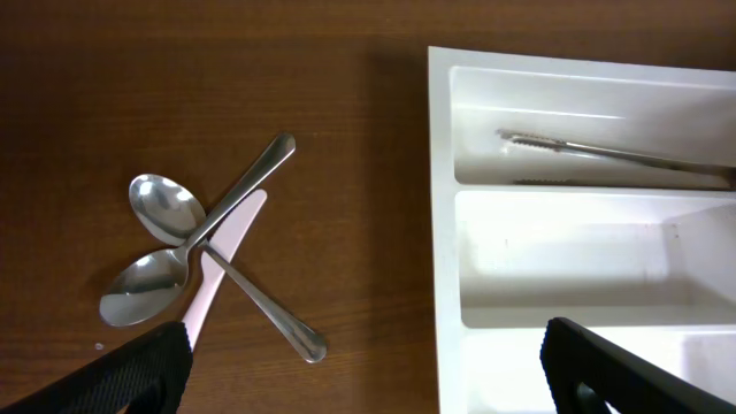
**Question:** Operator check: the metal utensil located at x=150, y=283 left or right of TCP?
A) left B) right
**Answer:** A)

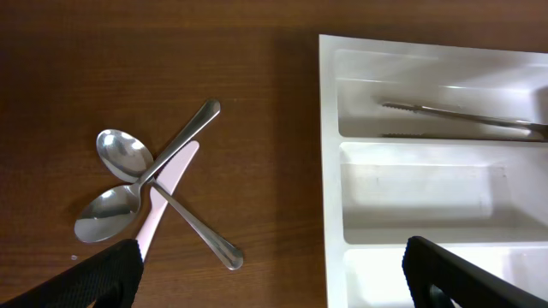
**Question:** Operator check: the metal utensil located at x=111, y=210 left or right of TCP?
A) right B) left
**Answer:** B)

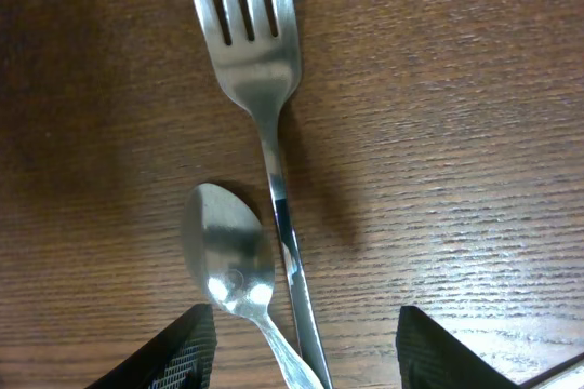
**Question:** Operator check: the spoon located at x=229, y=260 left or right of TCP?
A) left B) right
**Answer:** A)

